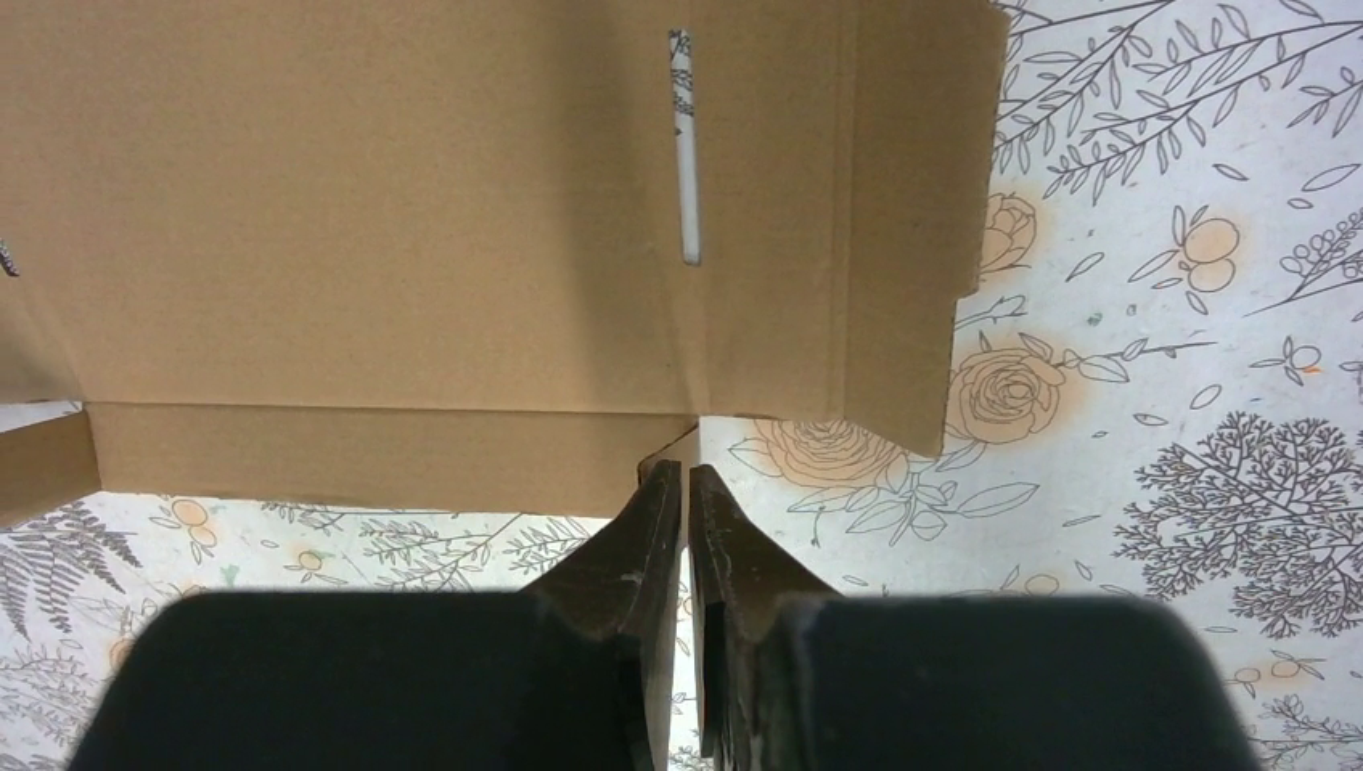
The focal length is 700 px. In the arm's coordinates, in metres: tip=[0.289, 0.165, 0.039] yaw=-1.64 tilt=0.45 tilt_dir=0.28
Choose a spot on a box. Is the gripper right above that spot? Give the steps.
Box: pixel (357, 297)
Going straight down, the gripper lands at: (706, 409)
Gap right in the image ≈ -0.090 m
Gap up in the image ≈ 0.028 m
Image right, in the arm's axes = (cos(yaw), sin(yaw)) = (cos(-1.64), sin(-1.64)) = (-0.069, -0.998)
Image up, in the arm's axes = (-sin(yaw), cos(yaw)) = (0.998, -0.069)
Move = gap right · image right + gap up · image up = -0.090 · (-0.069, -0.998) + 0.028 · (0.998, -0.069) = (0.034, 0.088) m
Target = tip + move = (0.289, 0.165) + (0.034, 0.088) = (0.323, 0.253) m
Length of the move = √(0.034² + 0.088²) = 0.094 m
Lined up (within 0.02 m)? 0.094 ≥ 0.02, so no
